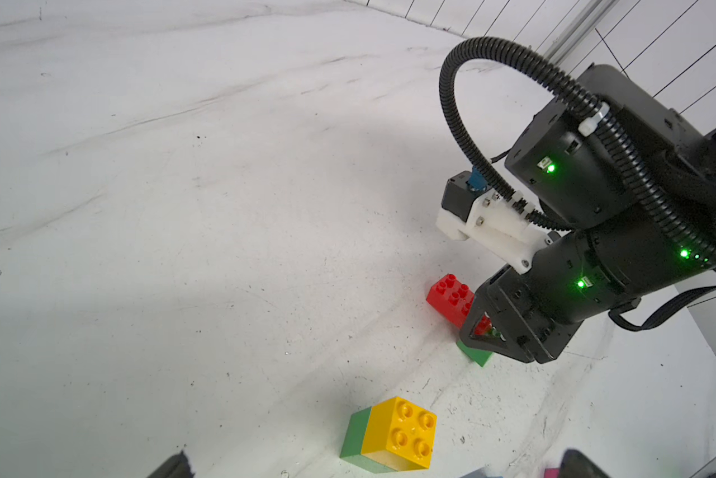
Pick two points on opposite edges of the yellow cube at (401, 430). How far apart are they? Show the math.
Physical size ≈ 4.1 cm
Opposite edges: (392, 468), (409, 402)
Apparent size = √((409 − 392)² + (468 − 402)²) = 68 px
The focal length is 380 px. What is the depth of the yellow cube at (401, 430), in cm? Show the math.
Depth = focal length × physical size ÷ apparent size = 380 × 4.1 ÷ 68 = 22.9 cm
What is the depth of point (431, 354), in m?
0.357
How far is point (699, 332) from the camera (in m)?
0.588
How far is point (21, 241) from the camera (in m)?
0.253
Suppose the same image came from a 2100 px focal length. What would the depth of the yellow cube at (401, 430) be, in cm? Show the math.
Depth = focal length × physical size ÷ apparent size = 2100 × 4.1 ÷ 68 = 126.6 cm
